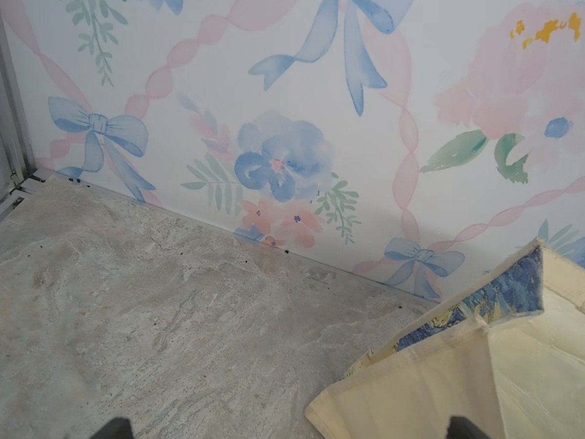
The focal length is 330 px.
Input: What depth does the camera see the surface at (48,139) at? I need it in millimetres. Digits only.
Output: 521
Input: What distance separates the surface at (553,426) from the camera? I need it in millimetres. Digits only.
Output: 361
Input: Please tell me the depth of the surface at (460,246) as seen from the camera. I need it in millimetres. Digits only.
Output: 578
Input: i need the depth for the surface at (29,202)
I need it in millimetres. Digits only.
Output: 476
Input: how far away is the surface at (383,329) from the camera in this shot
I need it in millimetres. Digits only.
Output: 540
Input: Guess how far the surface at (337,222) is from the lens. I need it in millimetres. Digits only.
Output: 569
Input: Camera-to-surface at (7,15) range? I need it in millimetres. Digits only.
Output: 419
